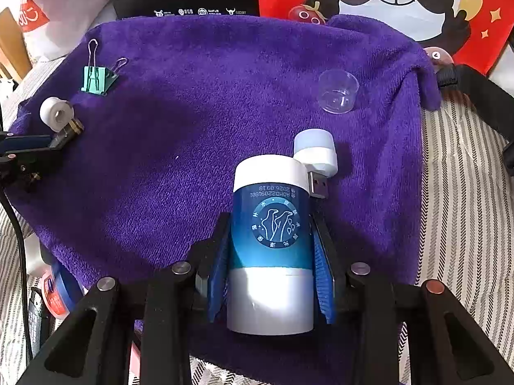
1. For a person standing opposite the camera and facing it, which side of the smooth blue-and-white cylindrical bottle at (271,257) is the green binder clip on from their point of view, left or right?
right
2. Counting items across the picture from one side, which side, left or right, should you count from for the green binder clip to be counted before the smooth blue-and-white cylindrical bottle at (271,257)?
left
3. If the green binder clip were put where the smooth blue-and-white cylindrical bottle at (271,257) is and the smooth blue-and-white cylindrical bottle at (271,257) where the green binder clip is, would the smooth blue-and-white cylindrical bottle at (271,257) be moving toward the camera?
no
